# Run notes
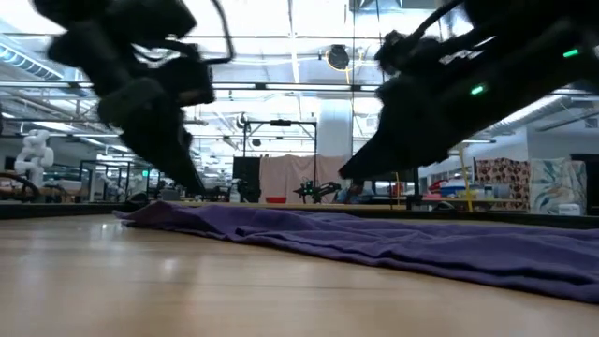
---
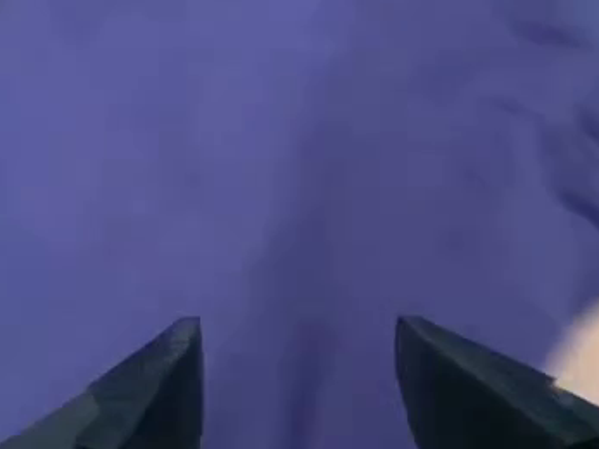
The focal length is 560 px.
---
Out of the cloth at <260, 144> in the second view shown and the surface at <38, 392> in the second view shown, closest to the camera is the surface at <38, 392> in the second view shown.
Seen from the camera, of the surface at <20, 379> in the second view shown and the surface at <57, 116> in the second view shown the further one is the surface at <57, 116> in the second view shown.
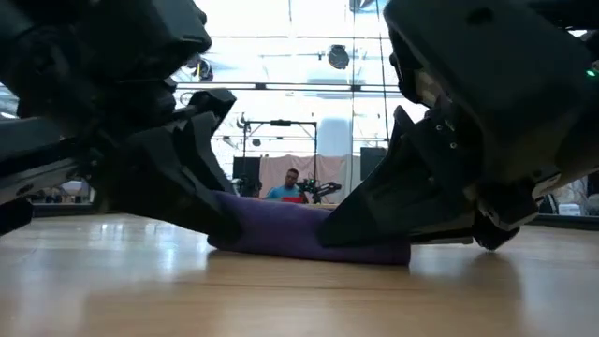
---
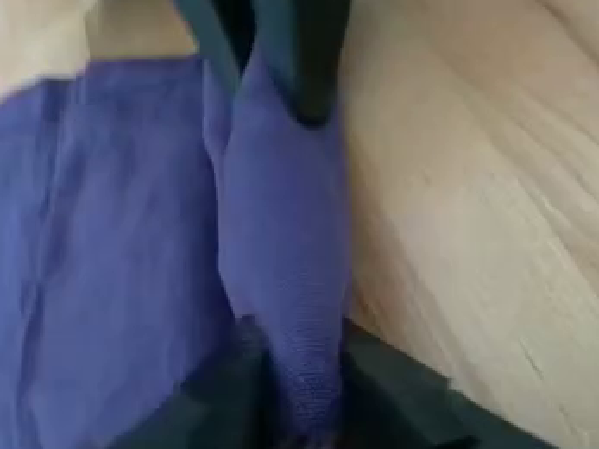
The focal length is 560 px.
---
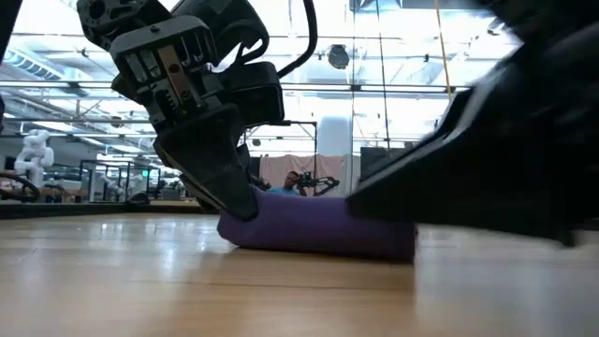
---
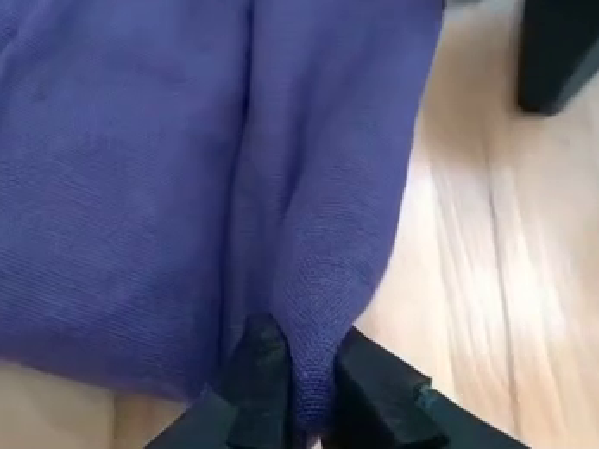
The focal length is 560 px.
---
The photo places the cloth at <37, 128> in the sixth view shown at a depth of 11.4 cm.
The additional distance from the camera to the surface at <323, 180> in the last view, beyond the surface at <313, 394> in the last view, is 2.1 cm.
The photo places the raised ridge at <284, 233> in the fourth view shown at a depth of 11.5 cm.
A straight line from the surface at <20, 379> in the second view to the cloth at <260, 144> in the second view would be 9.6 cm long.
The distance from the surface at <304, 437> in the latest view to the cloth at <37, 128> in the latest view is 8.2 cm.
